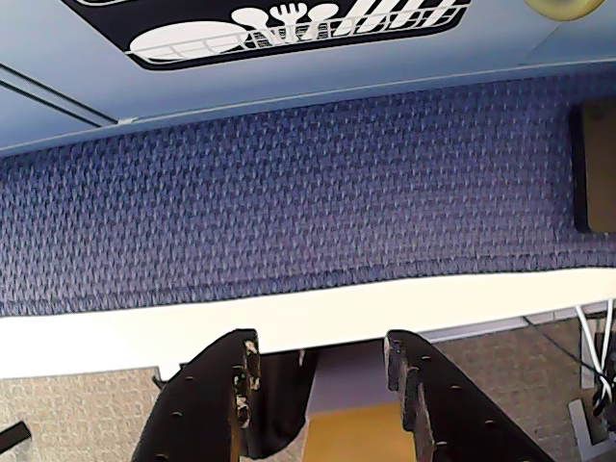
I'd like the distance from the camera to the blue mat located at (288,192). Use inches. About 14 in.
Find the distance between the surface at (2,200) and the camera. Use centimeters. 36 cm or so.
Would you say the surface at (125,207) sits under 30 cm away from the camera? no
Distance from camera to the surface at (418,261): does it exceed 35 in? no
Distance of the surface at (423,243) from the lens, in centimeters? I'd say 36 cm.
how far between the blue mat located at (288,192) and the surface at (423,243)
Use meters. roughly 0.08 m
